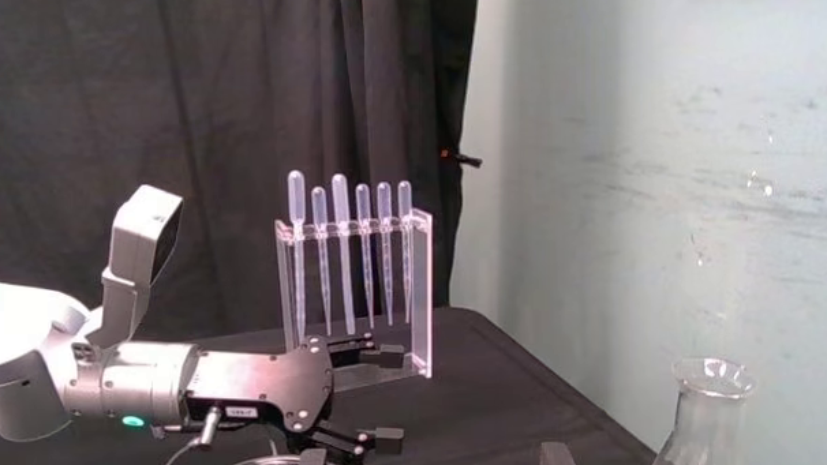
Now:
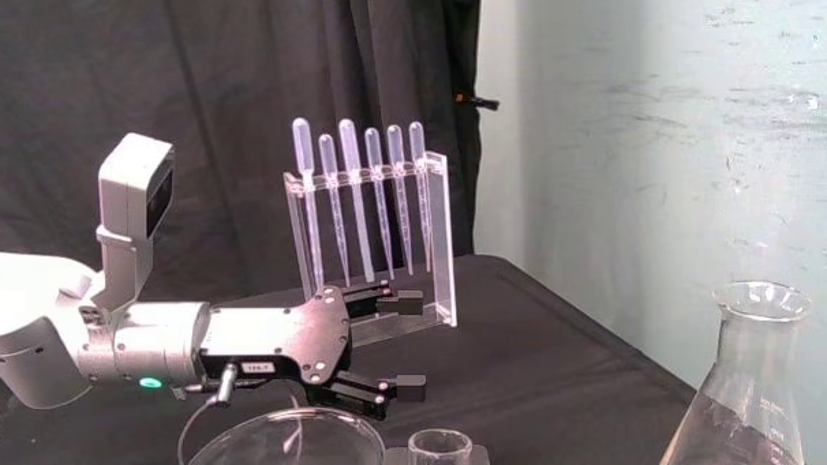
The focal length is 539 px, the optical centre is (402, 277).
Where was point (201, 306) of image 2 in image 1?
[190, 348]
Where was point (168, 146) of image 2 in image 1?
[177, 199]
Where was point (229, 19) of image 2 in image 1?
[229, 63]
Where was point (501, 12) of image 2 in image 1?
[488, 77]
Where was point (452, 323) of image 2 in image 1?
[427, 374]
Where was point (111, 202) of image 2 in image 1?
[121, 249]
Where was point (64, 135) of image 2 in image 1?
[52, 160]
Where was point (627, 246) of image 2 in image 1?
[596, 306]
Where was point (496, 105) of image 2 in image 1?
[478, 163]
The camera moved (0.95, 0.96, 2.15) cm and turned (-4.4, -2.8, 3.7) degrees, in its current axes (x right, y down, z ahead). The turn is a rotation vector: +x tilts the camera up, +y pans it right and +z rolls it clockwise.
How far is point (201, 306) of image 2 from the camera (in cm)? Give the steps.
Match in image 1: (190, 348)
Lens distortion: small
Without the rotation = (190, 348) rotated by (4.4, 2.8, -3.7) degrees = (225, 318)
Disparity in x = 225 − 201 = 24 px
Pixels from centre = 225 − 402 = -177 px
Depth = (focal length × move right − pixels from centre × move ahead) / disparity = (539 × 0.95 − (-177) × 2.15) / 24 = (512.05 − (-380.55)) / 24 = 892.6 / 24 = 37.2 cm
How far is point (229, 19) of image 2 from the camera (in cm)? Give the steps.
Match in image 1: (229, 63)
Lens distortion: small
Without the rotation = (229, 63) rotated by (4.4, 2.8, -3.7) degrees = (237, 28)
Disparity in y = 28 − 19 = 9 px, too small to triangulate
Depth ≈ 105.3 cm
